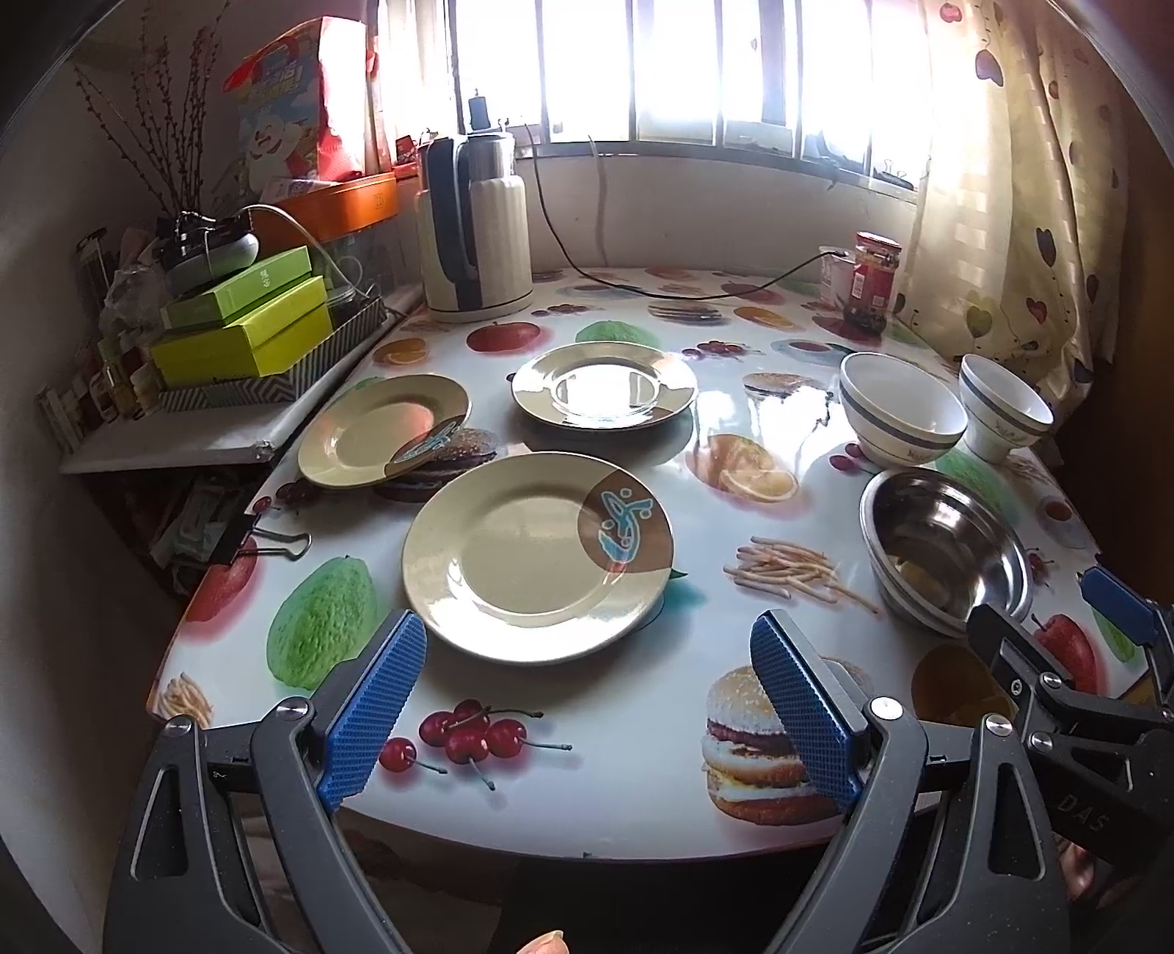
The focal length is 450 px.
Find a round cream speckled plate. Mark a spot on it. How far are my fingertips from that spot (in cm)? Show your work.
Where the fingertips would meet: at (582, 609), depth ≈ 13.1 cm
Round cream speckled plate: at (593, 385), depth ≈ 37.1 cm
Forward = object depth − fingertip depth = 37.1 − 13.1 = 24.0 cm
Right of the fingertips ≈ 0.8 cm
Down from the fingertips ≈ -12.4 cm
Total distance = √(forward² + right² + down²) = √(24.0² + 0.8² + (-12.4)²) = 27.0 cm
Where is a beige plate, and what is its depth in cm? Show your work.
Location: (536, 558)
Edge pixels: (403, 558), (671, 558)
Apparent span = 671 − 403 = 268 px
Actual span ≈ 14.7 cm
Depth = focal length × actual span / apparent span = 450 × 14.7 / 268 = 24.7 cm
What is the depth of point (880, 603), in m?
0.212
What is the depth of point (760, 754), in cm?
16.1
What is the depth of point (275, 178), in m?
0.424
